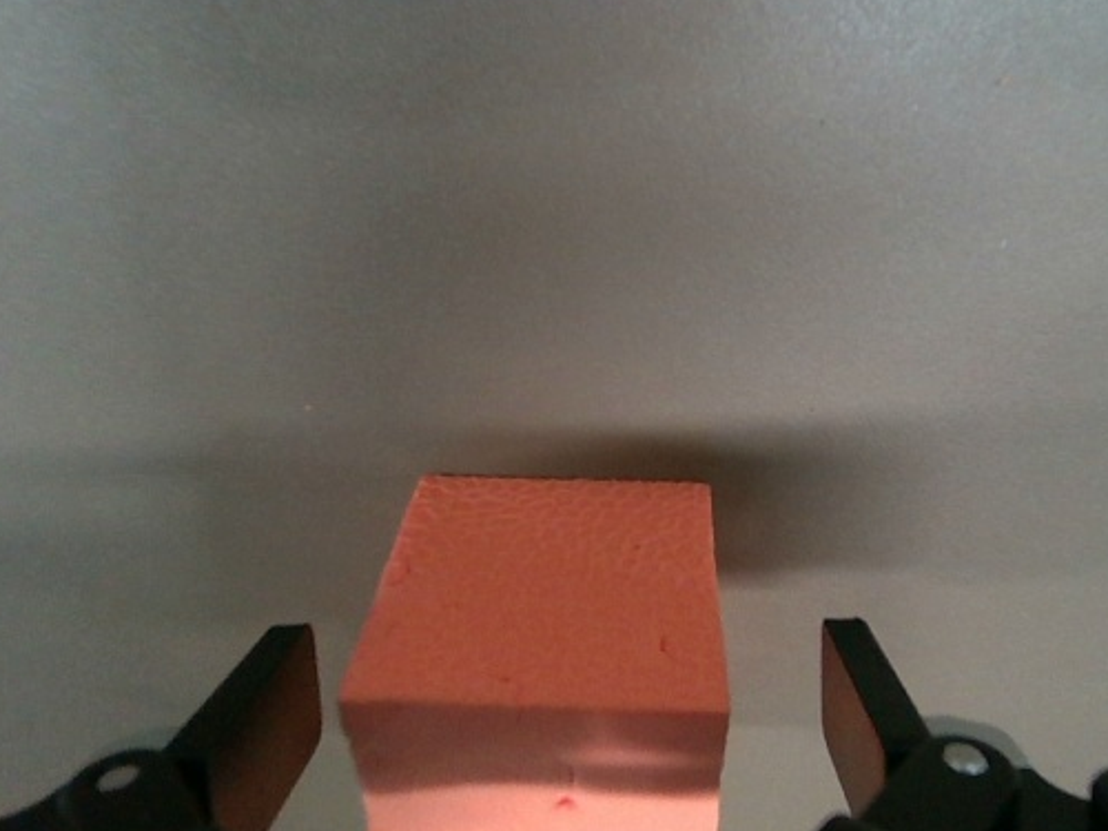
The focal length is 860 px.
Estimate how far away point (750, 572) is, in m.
0.18
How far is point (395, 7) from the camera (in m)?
0.14
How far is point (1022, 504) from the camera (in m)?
0.17
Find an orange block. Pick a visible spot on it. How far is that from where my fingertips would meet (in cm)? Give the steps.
Where the fingertips would meet: at (571, 639), depth ~ 16.4 cm
Orange block: at (537, 701), depth ~ 12.5 cm
Ahead = object depth - fingertip depth = 12.5 - 16.4 = -3.9 cm
Right of the fingertips ~ -0.2 cm
Down from the fingertips ~ -0.5 cm
Straight-line distance = sqrt(ahead**2 + right**2 + down**2) = sqrt((-3.9)**2 + (-0.2)**2 + (-0.5)**2) = 3.9 cm
